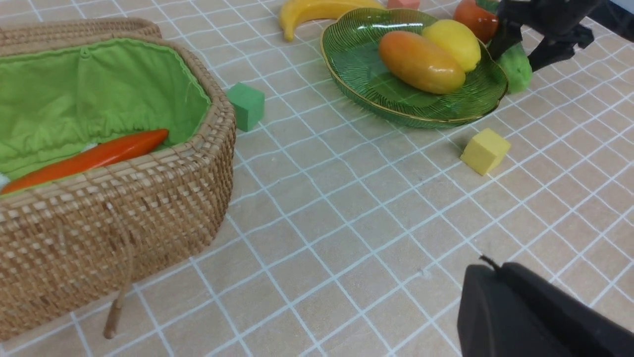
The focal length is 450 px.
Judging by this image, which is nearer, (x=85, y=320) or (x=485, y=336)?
(x=485, y=336)

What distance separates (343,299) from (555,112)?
433 millimetres

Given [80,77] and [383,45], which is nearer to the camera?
[80,77]

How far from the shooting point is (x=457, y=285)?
0.418 meters

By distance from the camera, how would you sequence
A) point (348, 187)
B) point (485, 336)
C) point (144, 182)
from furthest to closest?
point (348, 187) > point (144, 182) > point (485, 336)

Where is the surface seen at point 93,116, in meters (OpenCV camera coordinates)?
(-0.205, -0.061, 0.406)

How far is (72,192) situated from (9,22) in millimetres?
440

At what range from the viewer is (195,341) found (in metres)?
0.345

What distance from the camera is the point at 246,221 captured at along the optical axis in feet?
1.392

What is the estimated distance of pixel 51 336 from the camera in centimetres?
32.9

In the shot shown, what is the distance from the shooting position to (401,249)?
0.433 m

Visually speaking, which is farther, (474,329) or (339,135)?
(339,135)

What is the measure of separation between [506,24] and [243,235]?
43.2 centimetres

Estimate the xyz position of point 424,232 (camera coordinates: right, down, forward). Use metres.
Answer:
(0.105, 0.049, 0.451)

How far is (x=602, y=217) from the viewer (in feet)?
1.650

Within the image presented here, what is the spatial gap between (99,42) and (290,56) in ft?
0.942

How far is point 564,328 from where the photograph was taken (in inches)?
3.47

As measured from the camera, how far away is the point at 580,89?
2.214ft

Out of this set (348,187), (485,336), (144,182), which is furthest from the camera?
(348,187)

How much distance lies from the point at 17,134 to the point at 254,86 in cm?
26.4

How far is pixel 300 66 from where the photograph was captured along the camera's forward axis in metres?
0.603

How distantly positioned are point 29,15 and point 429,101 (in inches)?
21.05

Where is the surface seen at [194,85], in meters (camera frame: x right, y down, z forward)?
(-0.101, -0.079, 0.361)
